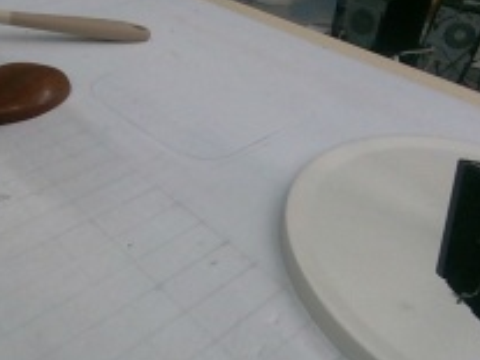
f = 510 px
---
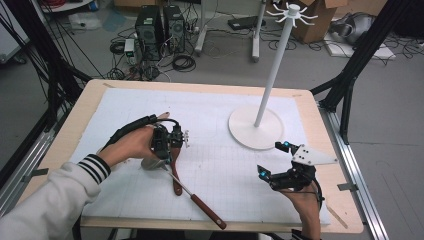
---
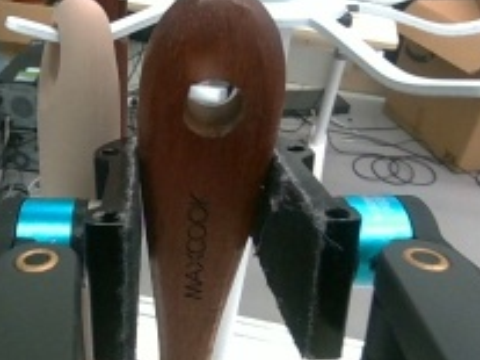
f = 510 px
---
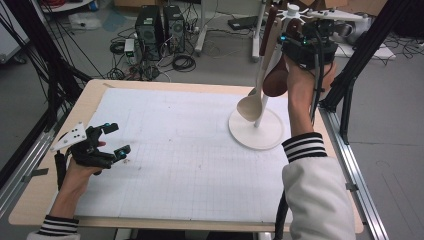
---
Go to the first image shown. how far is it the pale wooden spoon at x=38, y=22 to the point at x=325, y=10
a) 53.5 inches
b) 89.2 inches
b

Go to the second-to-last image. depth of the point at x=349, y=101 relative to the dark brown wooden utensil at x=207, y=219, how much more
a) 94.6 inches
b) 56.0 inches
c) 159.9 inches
a

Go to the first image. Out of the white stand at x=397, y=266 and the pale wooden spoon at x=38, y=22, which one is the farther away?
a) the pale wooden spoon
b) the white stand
a

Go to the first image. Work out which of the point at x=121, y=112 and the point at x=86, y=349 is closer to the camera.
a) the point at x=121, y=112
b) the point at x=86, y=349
b

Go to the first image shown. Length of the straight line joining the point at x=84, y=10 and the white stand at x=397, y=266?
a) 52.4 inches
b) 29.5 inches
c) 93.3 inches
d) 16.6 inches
d

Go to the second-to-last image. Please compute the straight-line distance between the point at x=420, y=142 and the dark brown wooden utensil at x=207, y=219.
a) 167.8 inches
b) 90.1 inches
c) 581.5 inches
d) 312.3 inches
b

